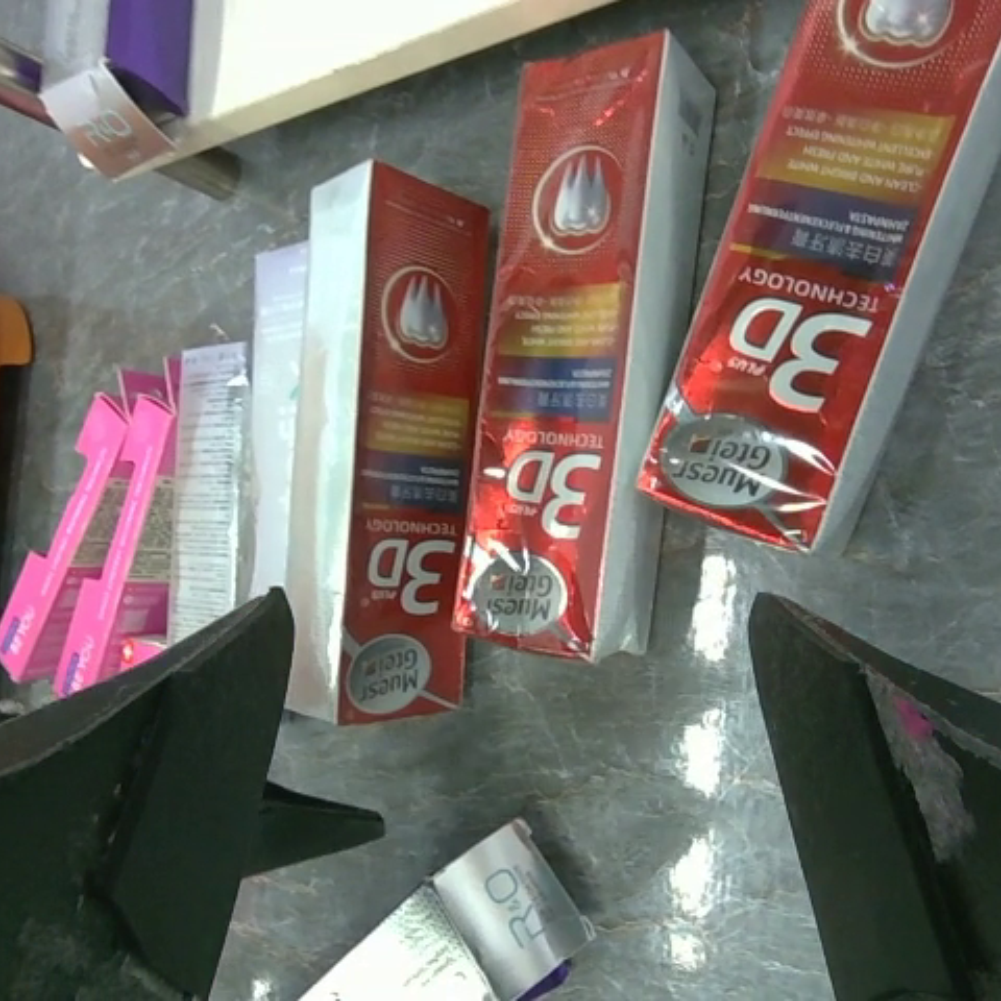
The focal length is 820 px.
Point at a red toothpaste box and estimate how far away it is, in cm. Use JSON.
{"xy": [879, 147], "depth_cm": 21.3}
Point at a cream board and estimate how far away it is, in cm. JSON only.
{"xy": [272, 61], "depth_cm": 30.8}
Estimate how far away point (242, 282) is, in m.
0.41
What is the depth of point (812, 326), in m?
0.22
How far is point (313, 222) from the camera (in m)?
0.30
